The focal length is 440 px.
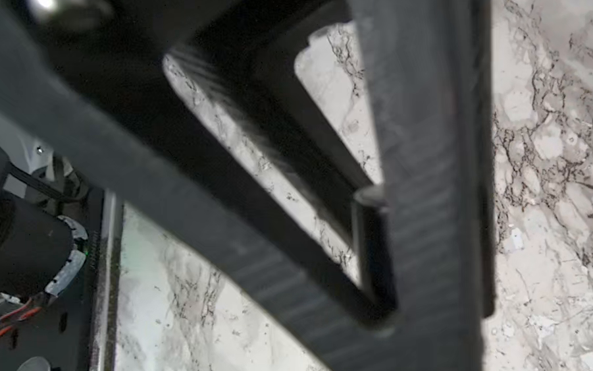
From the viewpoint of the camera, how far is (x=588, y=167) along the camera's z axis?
28.1 centimetres

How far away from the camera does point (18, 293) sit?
39.0 centimetres

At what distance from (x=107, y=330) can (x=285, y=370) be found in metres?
0.150

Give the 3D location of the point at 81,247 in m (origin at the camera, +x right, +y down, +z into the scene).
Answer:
(-0.163, 0.049, 0.417)

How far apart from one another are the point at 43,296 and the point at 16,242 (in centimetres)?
4.9

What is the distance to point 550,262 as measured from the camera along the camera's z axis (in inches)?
10.35

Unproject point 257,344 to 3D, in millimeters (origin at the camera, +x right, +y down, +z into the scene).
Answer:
(-23, 105, 325)

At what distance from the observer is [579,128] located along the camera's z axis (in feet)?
0.976

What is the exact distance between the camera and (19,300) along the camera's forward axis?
1.295 feet

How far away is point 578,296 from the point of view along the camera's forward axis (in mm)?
246

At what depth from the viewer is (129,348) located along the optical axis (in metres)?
0.367

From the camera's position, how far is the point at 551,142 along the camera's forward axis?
0.302m

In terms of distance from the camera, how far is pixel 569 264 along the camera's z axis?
257mm

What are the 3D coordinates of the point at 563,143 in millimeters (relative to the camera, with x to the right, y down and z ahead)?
(201, -30, 298)

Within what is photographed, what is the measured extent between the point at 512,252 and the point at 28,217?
13.75 inches
